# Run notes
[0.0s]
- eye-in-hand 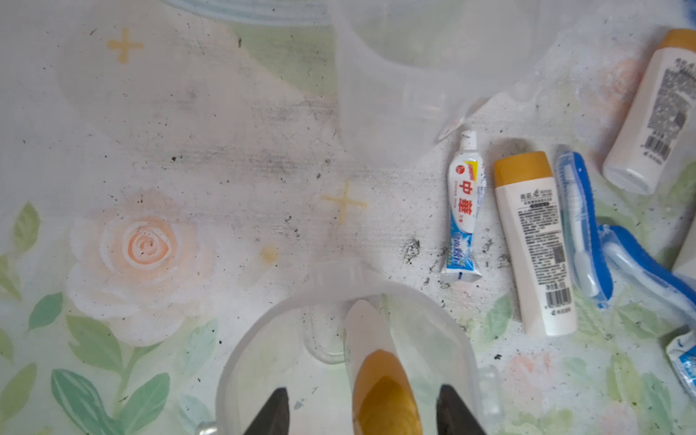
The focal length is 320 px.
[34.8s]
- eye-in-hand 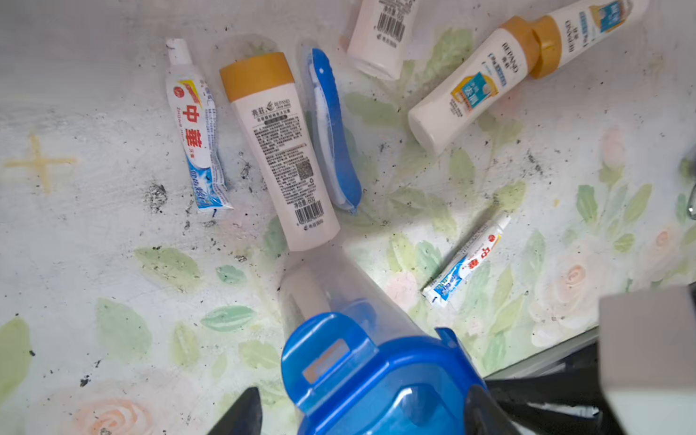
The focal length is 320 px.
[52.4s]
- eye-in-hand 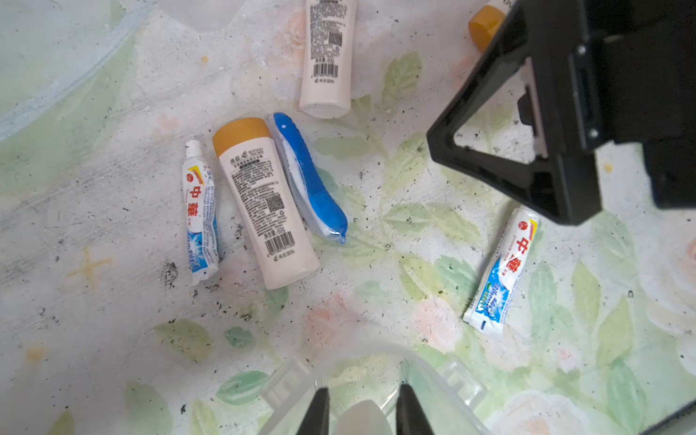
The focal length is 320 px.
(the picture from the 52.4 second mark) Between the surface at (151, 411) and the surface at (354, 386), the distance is 0.140 metres.
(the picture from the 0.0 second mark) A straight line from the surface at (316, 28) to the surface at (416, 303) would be 0.202 metres long.
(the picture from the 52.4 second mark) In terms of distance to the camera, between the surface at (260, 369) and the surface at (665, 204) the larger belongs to the surface at (260, 369).
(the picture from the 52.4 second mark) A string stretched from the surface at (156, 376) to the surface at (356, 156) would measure 0.209 metres.
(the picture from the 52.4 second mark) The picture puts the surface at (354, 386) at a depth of 0.223 metres.
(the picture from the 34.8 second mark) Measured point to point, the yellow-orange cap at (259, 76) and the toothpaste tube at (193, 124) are 0.048 metres apart.
